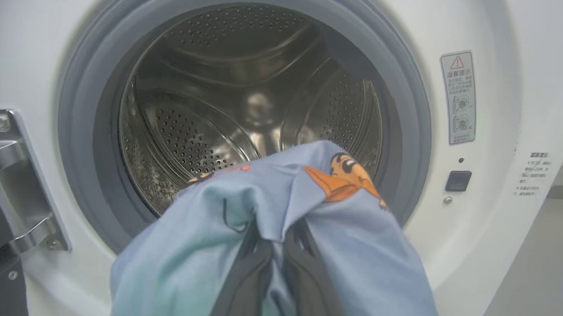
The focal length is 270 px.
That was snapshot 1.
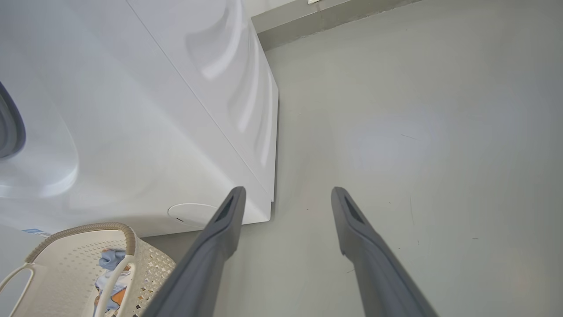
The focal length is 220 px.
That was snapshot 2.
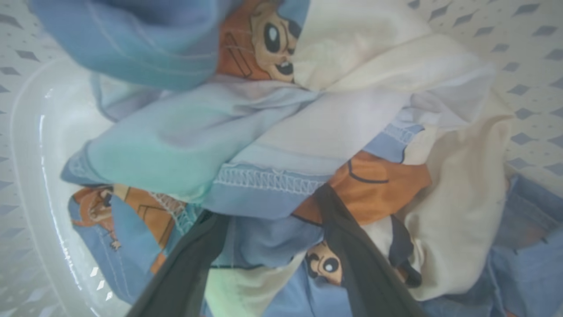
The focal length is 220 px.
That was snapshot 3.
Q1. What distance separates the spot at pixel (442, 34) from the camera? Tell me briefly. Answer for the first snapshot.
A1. Roughly 21.5 centimeters from the viewpoint.

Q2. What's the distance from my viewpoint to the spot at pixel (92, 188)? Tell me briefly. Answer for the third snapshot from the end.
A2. Somewhere near 23.8 centimeters.

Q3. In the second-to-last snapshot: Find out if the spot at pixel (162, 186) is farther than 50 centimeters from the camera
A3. No

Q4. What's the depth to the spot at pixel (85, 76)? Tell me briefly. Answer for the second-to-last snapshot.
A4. Estimated at 16.3 centimeters.

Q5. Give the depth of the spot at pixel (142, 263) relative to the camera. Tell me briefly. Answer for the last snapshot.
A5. It's 10.6 centimeters away.

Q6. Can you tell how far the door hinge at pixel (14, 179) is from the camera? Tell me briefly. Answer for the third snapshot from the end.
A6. Somewhere near 21.7 centimeters.

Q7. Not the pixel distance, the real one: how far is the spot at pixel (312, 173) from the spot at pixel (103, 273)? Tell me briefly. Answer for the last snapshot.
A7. 13.1 centimeters or so.

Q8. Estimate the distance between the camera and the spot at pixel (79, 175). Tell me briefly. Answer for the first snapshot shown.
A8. That's 23.1 centimeters.

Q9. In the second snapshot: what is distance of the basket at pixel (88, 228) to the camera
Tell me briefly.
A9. 37.6 centimeters from the camera.

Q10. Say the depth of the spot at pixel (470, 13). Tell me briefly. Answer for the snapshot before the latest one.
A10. 56.2 centimeters from the camera.

